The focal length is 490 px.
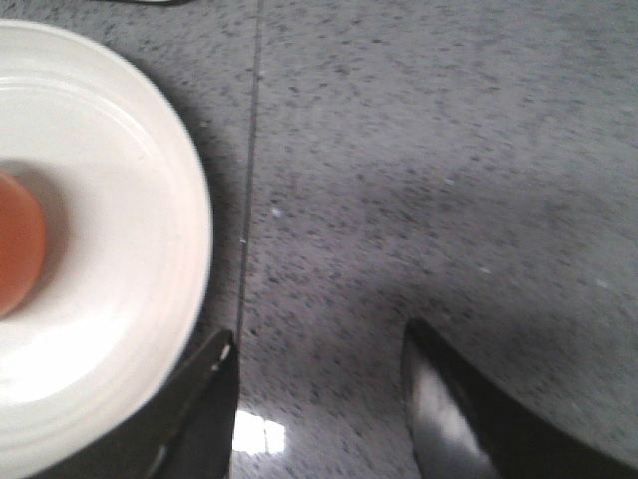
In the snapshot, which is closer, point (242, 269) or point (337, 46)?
point (242, 269)

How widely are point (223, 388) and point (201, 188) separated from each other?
0.126 m

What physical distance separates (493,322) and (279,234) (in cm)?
10.7

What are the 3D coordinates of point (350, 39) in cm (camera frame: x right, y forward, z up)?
(1.8, 25.6, 9.7)

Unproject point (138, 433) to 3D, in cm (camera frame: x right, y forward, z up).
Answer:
(-2.6, 7.3, -3.0)

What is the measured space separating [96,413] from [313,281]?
0.105 m

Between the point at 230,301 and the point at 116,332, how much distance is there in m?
0.052

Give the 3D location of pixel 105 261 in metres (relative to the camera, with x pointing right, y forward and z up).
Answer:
(-0.097, 0.228, -0.016)

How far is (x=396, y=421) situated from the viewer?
0.216m

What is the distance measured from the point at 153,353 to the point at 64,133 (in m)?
0.117

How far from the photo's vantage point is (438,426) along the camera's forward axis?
0.086m

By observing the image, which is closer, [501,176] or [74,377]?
[74,377]

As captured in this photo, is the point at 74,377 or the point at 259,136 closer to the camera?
the point at 74,377

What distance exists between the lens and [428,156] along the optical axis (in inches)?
9.54

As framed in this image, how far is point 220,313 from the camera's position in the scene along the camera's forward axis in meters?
0.225

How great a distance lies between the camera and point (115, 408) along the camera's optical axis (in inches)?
7.78

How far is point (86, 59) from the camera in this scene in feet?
0.742

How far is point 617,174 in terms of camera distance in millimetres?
242

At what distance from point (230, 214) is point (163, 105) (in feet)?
0.186

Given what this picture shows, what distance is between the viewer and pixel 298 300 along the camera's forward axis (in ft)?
0.743

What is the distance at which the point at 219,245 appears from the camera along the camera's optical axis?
0.231m
